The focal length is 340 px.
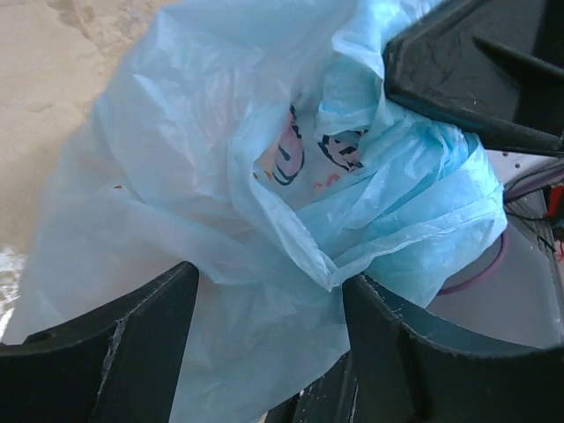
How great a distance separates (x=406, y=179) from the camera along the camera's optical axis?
0.11 meters

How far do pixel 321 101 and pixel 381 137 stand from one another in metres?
0.02

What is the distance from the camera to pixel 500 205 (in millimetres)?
111

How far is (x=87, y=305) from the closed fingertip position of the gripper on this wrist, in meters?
0.10

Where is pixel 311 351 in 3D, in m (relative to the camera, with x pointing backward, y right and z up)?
(-0.151, 0.010, -0.060)

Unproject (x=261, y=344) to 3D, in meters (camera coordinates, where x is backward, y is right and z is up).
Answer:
(-0.148, -0.011, -0.056)

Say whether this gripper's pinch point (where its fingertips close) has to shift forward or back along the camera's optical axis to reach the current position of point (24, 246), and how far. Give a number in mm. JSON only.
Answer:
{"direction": "forward", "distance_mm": 102}

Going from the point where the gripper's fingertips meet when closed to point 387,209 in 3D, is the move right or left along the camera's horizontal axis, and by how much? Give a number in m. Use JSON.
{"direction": "right", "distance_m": 0.042}

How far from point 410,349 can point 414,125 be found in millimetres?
65

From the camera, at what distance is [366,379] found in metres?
0.11

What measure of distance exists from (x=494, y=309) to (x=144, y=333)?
2.080 feet

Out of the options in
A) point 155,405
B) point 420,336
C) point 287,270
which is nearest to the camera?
point 420,336

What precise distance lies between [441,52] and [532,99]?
54 mm

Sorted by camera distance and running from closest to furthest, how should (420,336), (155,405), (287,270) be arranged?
(420,336)
(155,405)
(287,270)

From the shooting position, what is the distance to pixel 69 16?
1.178ft

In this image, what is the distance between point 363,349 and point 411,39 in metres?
0.09

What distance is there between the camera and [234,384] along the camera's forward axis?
158 millimetres

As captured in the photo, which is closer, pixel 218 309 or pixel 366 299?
pixel 366 299

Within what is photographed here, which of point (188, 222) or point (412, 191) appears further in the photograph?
point (188, 222)

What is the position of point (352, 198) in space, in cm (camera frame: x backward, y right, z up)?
(-11.3, 2.1, 0.5)

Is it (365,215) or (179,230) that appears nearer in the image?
(365,215)

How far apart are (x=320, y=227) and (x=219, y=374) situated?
0.09m

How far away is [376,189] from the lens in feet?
0.36

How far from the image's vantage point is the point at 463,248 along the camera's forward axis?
11.5cm

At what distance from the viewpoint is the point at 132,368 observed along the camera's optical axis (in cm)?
8.5

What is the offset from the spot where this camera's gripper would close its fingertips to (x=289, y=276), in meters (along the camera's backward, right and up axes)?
(0.011, 0.009, 0.000)

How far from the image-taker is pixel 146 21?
419 mm
